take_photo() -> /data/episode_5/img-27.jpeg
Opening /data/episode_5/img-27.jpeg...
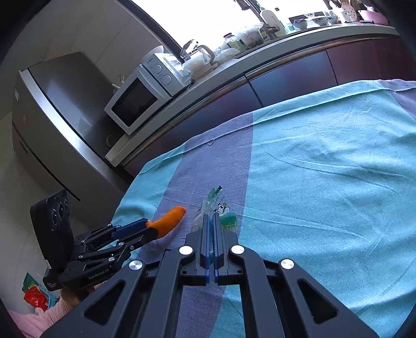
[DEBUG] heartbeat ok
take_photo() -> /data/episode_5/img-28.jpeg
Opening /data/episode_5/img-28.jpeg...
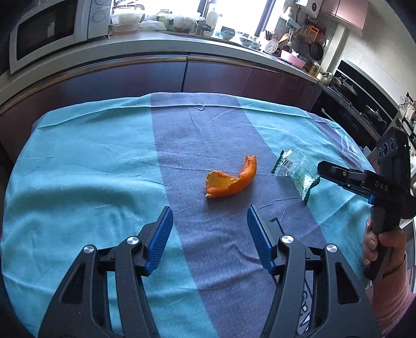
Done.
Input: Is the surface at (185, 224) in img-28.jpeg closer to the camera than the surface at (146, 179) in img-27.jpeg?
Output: Yep
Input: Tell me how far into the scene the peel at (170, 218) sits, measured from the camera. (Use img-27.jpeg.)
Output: Approx. 7.8 inches
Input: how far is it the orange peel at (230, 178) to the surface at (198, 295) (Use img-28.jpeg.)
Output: Approx. 4.5 inches
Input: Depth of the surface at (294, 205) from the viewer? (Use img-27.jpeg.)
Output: Approx. 5.1 inches
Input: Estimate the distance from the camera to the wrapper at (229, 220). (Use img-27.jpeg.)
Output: Approx. 5.6 inches
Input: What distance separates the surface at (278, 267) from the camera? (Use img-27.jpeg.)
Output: Approx. 2.6 inches
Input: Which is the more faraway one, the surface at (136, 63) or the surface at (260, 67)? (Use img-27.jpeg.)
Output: The surface at (136, 63)
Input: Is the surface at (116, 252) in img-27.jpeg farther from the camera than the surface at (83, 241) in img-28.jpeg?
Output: Yep
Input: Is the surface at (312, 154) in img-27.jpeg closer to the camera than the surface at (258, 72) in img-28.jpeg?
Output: Yep
